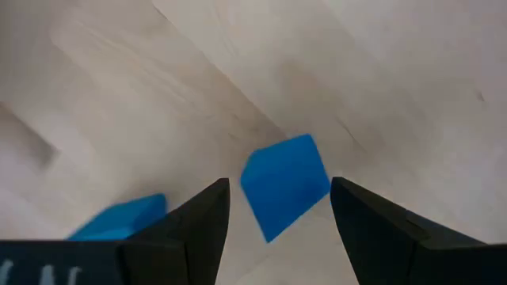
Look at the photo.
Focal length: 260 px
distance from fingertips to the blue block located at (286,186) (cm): 0.6
